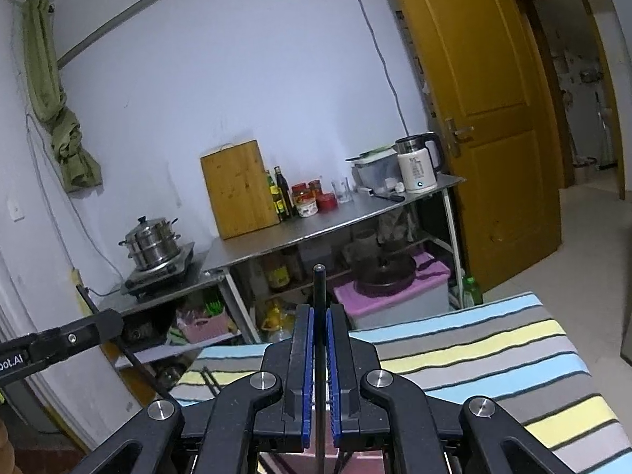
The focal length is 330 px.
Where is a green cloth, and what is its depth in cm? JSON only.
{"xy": [79, 168], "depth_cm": 134.6}
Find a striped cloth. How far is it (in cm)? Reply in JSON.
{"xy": [506, 352], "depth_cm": 42.4}
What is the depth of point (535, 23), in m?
2.14
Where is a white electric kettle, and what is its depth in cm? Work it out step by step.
Pixel: (417, 166)
Edge pixels: (415, 135), (429, 190)
Size in the image = √((429 − 415)² + (190 − 135)²) = 57 px
Real size ≈ 24.1 cm
Distance from the camera = focal length × real size / size in the image = 330 × 24.1 / 57 = 139.5 cm
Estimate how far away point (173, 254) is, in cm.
137.3
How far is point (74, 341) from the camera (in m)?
0.14
